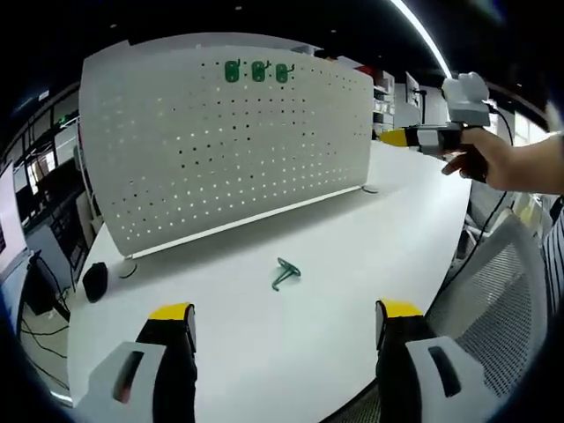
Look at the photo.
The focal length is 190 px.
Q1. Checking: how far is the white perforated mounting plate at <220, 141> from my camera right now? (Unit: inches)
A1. 11.9 inches

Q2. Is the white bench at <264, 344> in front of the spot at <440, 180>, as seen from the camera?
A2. Yes

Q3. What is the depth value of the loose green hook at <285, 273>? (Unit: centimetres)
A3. 27.5 centimetres

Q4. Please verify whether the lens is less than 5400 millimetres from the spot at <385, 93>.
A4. Yes

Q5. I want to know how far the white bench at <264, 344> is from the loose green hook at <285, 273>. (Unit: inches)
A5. 4.6 inches

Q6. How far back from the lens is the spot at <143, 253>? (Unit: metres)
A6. 0.310 metres

